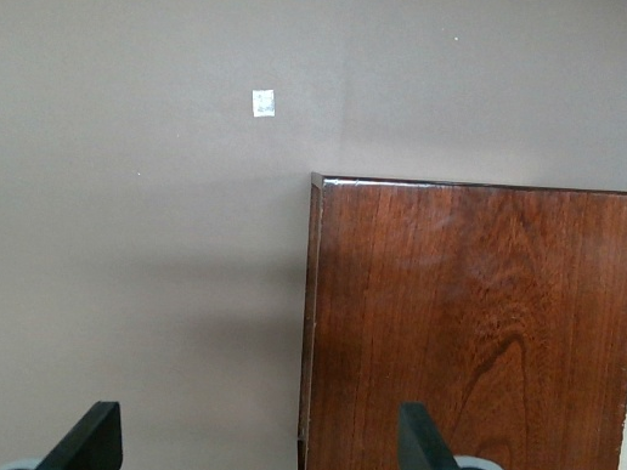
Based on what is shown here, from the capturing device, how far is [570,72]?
55.2 centimetres

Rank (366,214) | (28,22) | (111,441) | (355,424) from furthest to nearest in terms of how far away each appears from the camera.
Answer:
(28,22), (355,424), (366,214), (111,441)

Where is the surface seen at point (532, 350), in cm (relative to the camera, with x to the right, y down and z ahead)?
(17.0, 9.0, 37.1)

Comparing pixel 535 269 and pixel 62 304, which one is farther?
pixel 62 304

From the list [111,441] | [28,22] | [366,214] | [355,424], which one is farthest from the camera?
[28,22]

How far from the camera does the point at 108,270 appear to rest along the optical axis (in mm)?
551

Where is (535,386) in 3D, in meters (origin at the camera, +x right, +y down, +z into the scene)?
(0.174, 0.120, 0.375)

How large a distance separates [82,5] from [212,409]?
0.497 m

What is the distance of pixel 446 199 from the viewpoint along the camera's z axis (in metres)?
0.350

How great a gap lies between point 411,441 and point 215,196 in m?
0.449

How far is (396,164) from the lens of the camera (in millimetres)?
554

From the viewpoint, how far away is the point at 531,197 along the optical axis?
0.354 meters

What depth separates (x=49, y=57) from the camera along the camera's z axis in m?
0.513

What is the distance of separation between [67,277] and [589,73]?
65.6cm

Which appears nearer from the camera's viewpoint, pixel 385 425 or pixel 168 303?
pixel 385 425

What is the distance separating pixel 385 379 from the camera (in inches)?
14.44

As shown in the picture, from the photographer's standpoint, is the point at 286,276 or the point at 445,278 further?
the point at 286,276

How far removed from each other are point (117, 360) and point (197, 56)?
37.5cm

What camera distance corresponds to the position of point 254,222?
55.4cm

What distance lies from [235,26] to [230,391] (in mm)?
433

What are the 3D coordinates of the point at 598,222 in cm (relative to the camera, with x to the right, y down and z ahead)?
(21.2, -0.9, 36.0)

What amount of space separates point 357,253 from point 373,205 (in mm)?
37

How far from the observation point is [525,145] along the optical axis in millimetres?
560
